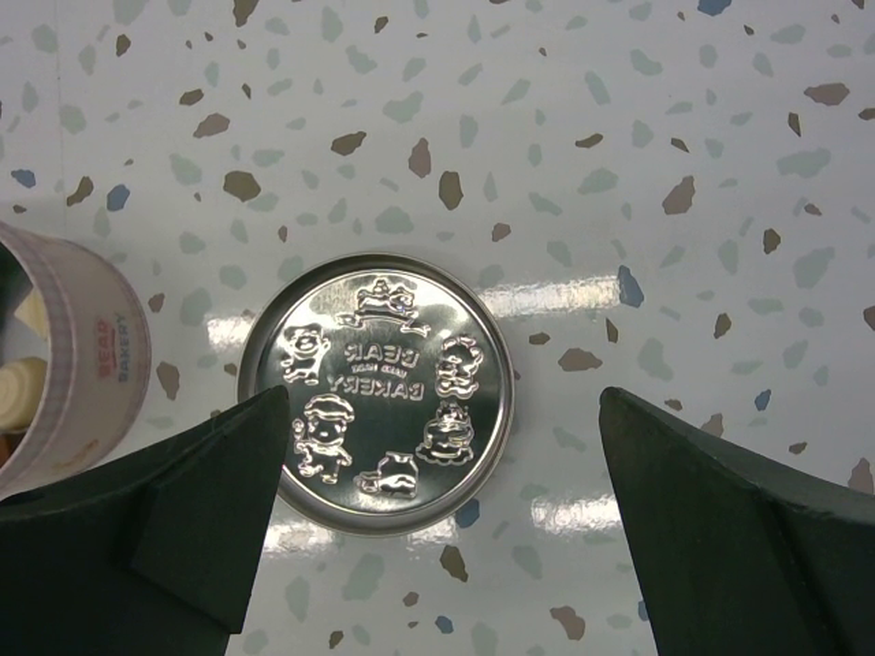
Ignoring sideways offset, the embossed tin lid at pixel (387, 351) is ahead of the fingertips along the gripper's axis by 8.7 centimetres.
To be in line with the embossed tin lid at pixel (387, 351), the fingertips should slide 3.0 centimetres left.
